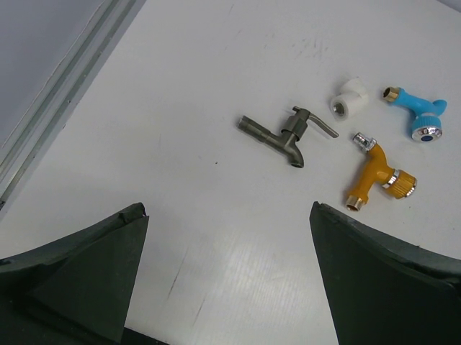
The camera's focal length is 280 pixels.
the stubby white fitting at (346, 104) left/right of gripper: Right.
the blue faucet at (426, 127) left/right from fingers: 28.8 centimetres to the right.
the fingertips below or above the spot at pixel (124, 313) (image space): Above.
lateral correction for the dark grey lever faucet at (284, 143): 7.1 centimetres to the right.
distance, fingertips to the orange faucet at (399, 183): 32.6 centimetres.
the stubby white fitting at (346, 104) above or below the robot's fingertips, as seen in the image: Above.
